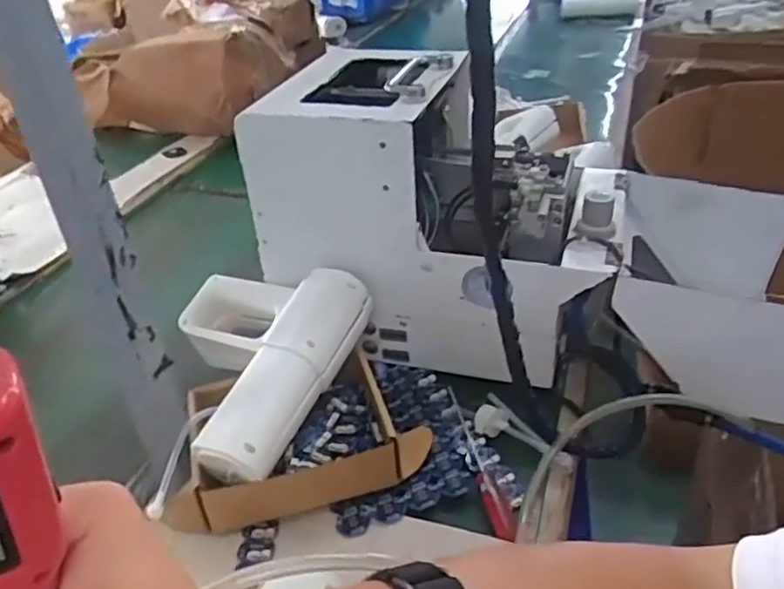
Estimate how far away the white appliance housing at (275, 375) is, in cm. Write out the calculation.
Edges: (350, 273), (212, 476)
Actual size: about 22.1 cm
Size in the image = sqrt((350 - 212)^2 + (476 - 273)^2) = 245 px
Focal length: about 680 px
Depth = focal length * actual size / size in the image = 680 * 22.1 / 245 = 61.3 cm
